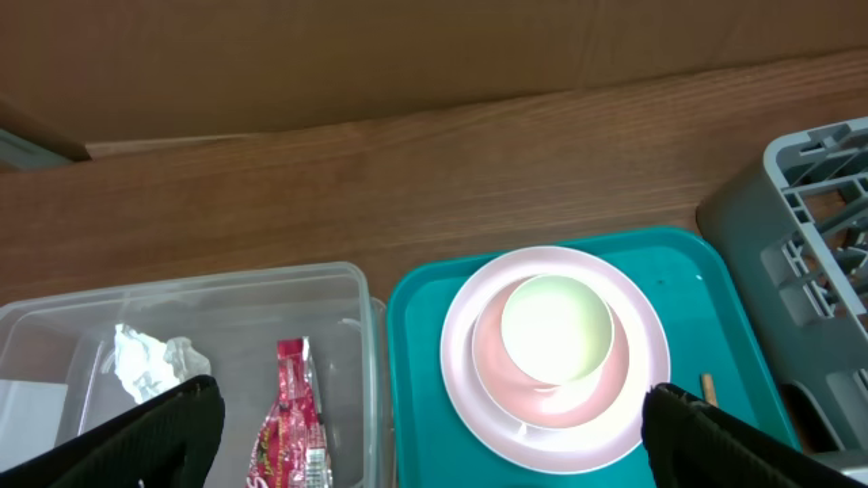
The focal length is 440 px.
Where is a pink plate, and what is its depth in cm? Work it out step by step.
Position in the image: (559, 452)
Opposite edges: (505, 459), (599, 258)
Apparent size = √((599 - 505)² + (459 - 258)²) = 222 px
True size ≈ 18.4 cm
Distance = focal length × true size / apparent size = 440 × 18.4 / 222 = 36.5 cm
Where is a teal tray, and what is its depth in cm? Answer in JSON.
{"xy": [667, 259], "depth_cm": 40.2}
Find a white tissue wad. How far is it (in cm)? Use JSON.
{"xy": [155, 365], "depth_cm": 36.0}
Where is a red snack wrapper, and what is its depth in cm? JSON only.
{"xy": [290, 461], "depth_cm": 35.7}
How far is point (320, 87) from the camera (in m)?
0.477
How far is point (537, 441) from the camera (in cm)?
34.9
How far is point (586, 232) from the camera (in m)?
0.427
